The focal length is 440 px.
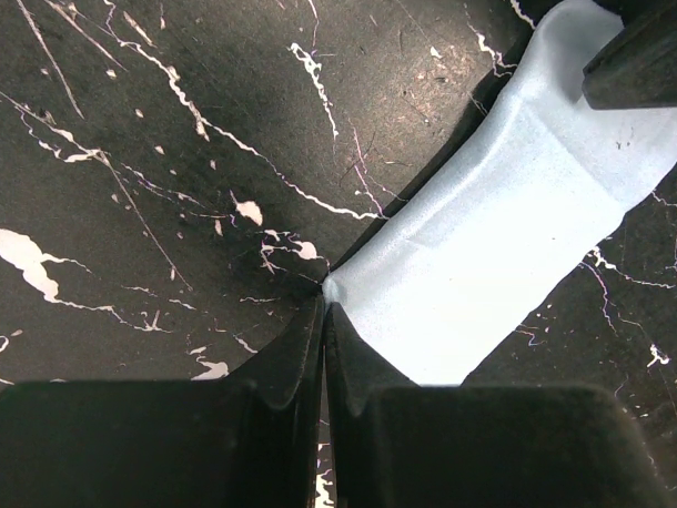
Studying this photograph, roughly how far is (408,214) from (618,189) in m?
0.074

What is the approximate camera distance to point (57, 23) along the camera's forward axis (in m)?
0.103

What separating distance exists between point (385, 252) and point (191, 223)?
0.203 feet

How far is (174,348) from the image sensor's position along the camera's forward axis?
14.8 centimetres

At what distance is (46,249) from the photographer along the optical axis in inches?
4.93

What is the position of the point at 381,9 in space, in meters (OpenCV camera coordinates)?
(0.011, -0.065, 0.115)

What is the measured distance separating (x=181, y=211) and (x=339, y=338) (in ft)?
0.202

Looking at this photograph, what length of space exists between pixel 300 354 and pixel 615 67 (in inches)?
3.92

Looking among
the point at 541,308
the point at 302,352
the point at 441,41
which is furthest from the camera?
the point at 541,308

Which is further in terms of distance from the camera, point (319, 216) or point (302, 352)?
point (319, 216)

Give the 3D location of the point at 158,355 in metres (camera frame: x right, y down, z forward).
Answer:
(-0.062, 0.035, 0.148)

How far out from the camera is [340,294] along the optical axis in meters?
0.148

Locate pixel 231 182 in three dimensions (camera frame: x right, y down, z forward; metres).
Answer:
(-0.031, -0.021, 0.127)

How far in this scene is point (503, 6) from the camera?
120 millimetres

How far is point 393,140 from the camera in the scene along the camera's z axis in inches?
5.12

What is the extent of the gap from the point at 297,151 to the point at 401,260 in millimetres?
49

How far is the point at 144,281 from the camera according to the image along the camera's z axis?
0.135 meters

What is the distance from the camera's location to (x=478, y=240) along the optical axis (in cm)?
14.7

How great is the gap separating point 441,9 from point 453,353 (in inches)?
4.61

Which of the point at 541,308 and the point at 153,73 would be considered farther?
the point at 541,308

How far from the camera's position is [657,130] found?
0.142 metres

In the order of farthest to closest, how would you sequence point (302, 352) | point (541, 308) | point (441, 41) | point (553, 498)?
point (541, 308) → point (441, 41) → point (302, 352) → point (553, 498)

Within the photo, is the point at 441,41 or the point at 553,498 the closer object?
the point at 553,498
